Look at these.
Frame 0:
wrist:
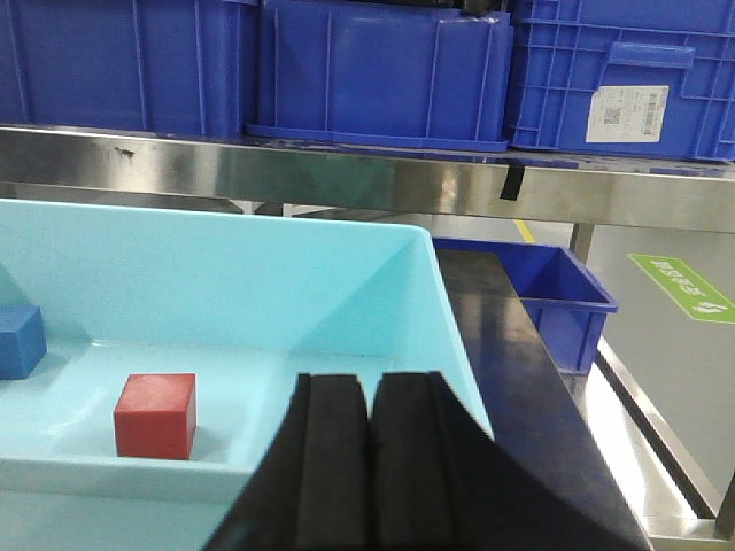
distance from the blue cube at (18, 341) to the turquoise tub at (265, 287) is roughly 15 centimeters
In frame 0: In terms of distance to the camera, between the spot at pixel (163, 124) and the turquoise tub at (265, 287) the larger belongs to the spot at pixel (163, 124).
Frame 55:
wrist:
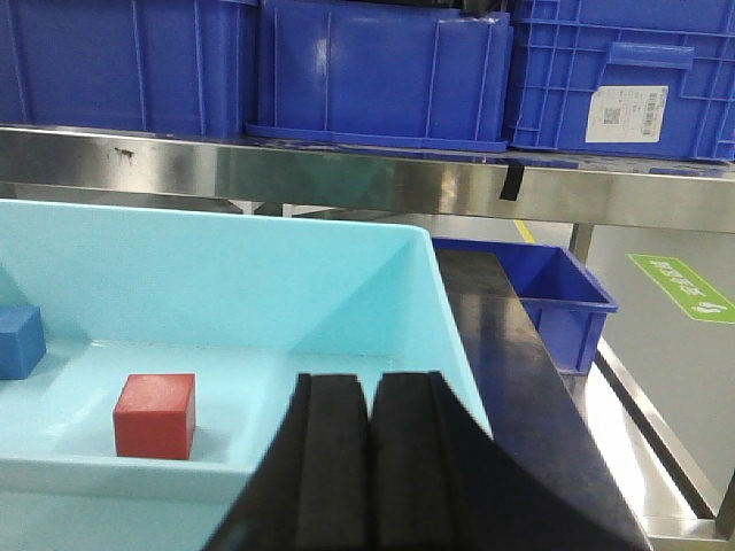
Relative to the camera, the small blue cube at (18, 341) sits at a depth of 35 centimeters.
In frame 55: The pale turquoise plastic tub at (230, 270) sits 39 centimeters from the camera.
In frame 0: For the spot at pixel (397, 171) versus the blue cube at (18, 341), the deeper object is the spot at pixel (397, 171).
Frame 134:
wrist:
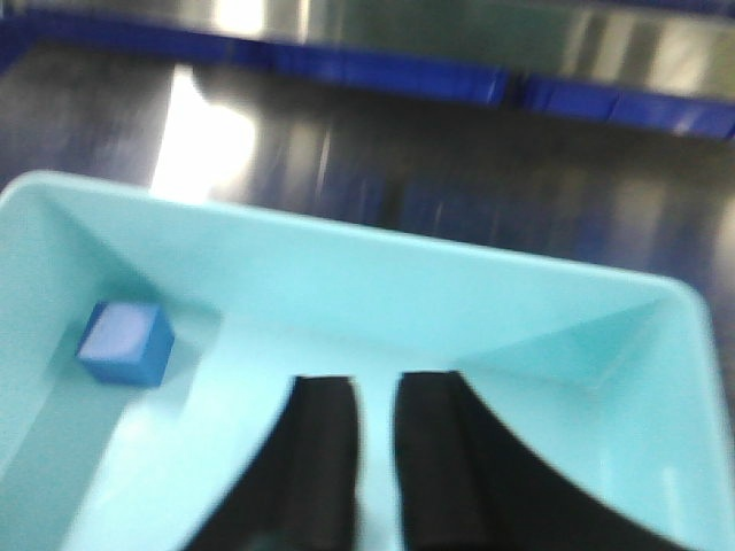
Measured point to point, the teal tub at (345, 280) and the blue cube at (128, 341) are 12 centimeters apart.
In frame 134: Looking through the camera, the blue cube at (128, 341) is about 31 centimeters away.
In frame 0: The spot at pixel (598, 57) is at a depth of 75 centimeters.
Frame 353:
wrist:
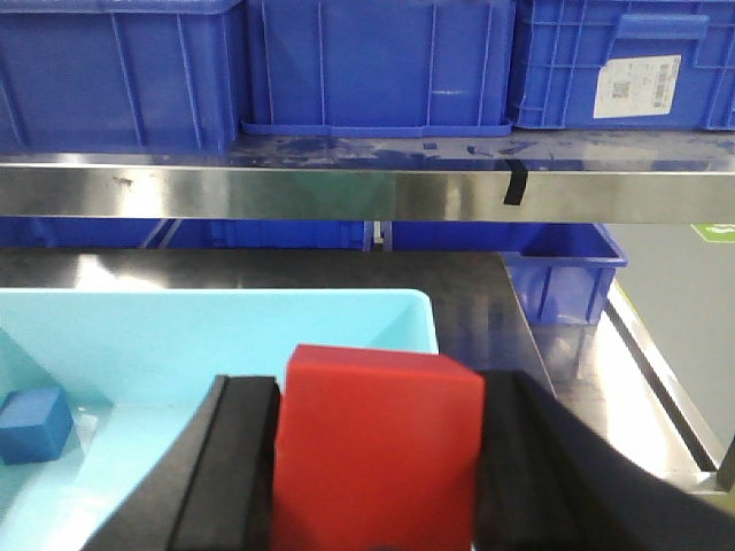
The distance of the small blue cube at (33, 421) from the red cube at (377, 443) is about 36 centimeters.
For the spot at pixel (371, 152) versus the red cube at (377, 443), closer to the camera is the red cube at (377, 443).
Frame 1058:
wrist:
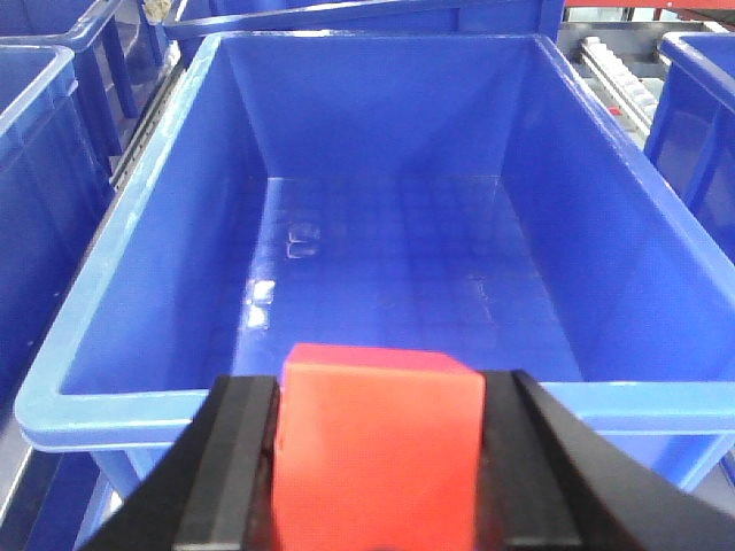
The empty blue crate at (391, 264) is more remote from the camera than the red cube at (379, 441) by 47 centimeters.
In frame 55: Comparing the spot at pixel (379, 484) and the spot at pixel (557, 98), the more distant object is the spot at pixel (557, 98).
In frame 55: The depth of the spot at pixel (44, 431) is 32 centimeters.
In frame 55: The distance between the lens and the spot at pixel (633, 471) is 95 centimeters.
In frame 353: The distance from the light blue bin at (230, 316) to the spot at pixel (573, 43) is 57 centimeters.
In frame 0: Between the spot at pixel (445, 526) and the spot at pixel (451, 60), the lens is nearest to the spot at pixel (445, 526).
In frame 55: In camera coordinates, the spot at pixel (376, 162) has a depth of 59 centimeters.
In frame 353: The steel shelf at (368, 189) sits 59 centimeters from the camera.
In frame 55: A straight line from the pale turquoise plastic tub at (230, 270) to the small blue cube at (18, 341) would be 13 centimeters long.
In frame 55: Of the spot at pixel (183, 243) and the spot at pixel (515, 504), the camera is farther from the spot at pixel (183, 243).
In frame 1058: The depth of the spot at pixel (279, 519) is 9 centimeters.
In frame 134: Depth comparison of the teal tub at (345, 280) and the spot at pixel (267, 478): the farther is the teal tub at (345, 280).
